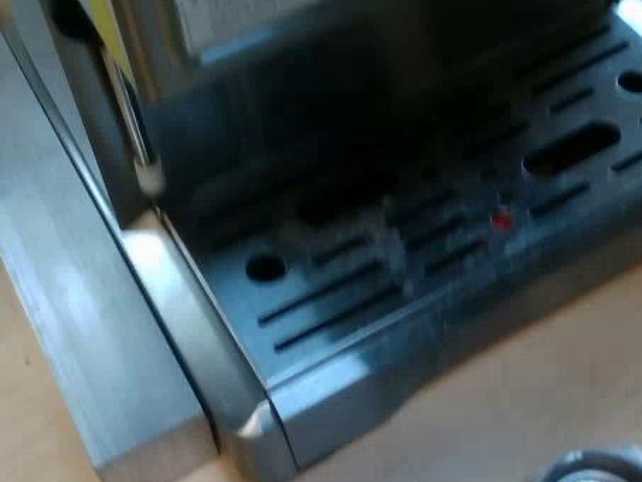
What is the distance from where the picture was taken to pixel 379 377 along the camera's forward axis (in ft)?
1.242

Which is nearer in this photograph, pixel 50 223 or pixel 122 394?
pixel 122 394

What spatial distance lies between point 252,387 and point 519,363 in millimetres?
144

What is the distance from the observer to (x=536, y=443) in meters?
0.408

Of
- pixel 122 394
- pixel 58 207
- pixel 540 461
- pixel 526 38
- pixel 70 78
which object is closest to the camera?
pixel 70 78

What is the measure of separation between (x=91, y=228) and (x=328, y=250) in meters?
0.118

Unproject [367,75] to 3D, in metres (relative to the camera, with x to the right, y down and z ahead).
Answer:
(0.024, -0.083, 0.438)

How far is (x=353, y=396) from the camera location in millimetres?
377

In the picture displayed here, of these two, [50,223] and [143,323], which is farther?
[50,223]

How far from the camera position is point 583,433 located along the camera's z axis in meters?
0.410

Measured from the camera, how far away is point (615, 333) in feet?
1.443

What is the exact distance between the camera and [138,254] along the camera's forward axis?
0.414 metres

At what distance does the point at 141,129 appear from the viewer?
0.369 metres

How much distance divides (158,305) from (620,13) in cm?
30.4

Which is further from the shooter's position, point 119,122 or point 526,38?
point 526,38

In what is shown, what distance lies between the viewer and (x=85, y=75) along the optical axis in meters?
0.349

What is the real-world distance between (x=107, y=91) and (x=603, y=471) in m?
0.264

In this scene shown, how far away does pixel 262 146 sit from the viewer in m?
0.433

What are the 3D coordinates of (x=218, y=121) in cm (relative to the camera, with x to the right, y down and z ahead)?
(-4.8, -5.6, 40.4)

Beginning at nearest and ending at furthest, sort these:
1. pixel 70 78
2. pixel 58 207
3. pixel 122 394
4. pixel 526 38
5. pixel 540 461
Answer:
1. pixel 70 78
2. pixel 122 394
3. pixel 540 461
4. pixel 58 207
5. pixel 526 38

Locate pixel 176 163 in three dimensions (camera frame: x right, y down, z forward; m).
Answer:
(-0.068, -0.036, 0.407)

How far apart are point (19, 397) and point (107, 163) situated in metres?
0.133

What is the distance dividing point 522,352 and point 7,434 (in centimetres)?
25.9
